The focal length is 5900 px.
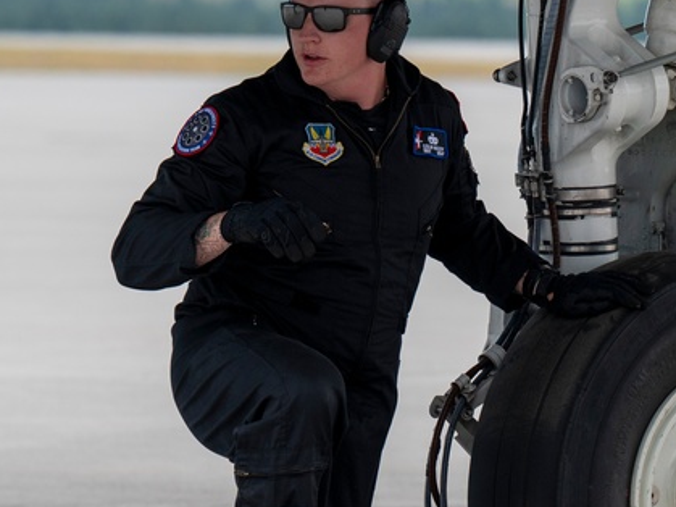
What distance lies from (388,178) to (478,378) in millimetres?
1062

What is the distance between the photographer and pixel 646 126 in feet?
42.5

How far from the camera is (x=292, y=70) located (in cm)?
1194

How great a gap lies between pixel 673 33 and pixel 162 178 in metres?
1.90

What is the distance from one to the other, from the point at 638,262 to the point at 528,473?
2.56 ft

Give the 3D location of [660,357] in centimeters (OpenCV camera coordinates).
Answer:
(66, 21, 1205)

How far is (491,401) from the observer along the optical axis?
40.0 ft

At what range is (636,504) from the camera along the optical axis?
12.0m

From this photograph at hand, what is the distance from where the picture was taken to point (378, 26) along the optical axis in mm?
11762

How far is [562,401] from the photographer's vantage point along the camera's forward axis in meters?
11.9

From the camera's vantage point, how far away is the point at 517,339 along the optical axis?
1239cm

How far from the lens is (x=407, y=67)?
12217 mm

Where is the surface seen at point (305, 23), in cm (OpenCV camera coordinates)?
(-6, -46, 1178)

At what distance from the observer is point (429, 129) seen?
12.1 meters

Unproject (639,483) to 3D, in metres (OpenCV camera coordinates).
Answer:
(0.62, 0.47, 12.02)

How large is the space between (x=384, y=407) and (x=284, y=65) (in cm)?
73
